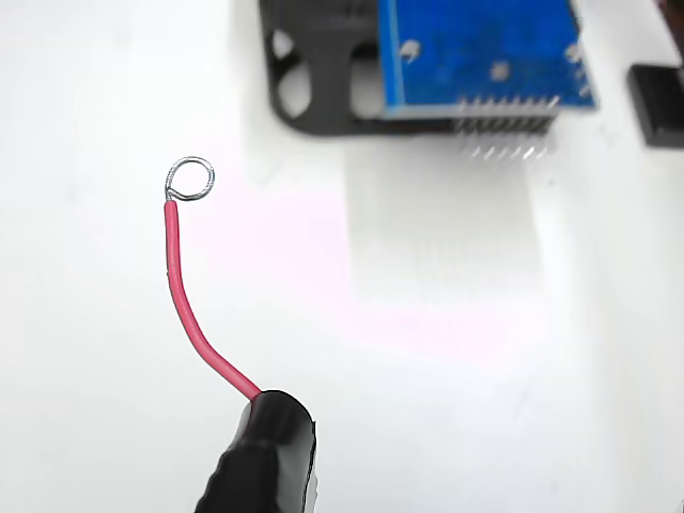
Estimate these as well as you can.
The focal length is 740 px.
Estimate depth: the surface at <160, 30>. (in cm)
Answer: Somewhere near 39.6 cm.
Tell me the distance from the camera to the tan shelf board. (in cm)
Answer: I can't spot any tan shelf board.
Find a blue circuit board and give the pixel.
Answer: <481, 53>
